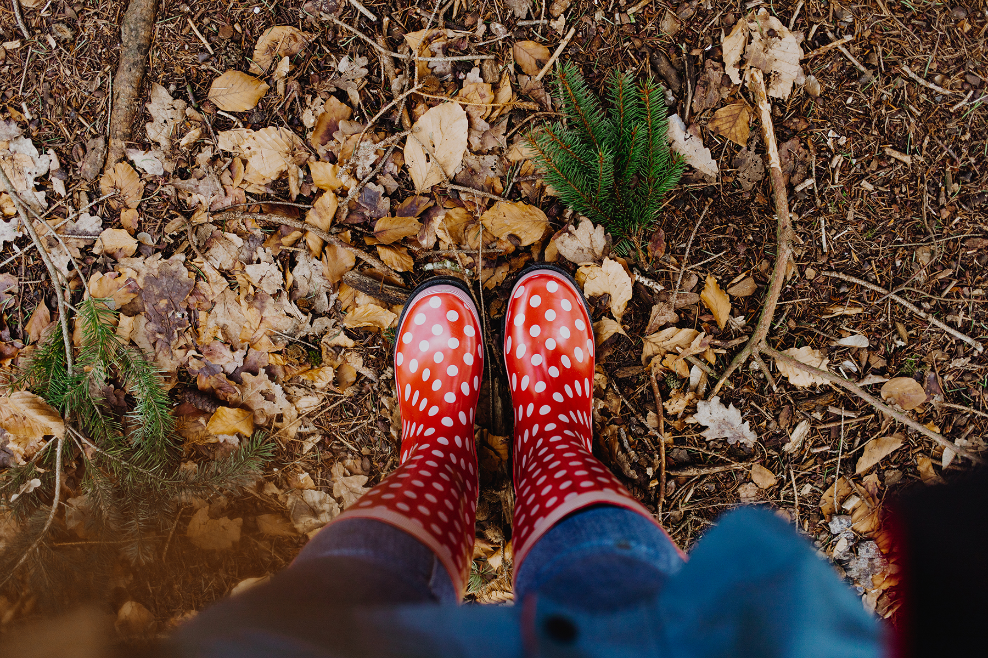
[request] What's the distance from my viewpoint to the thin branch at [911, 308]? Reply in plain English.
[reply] Around 650 mm.
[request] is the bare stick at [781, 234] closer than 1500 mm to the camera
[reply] Yes
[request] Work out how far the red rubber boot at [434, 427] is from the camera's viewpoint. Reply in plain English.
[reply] Its depth is about 607 mm.
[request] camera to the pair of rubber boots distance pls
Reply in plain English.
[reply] Roughly 633 mm.
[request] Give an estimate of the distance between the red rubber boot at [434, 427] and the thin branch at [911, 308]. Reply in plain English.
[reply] Somewhere around 540 mm.
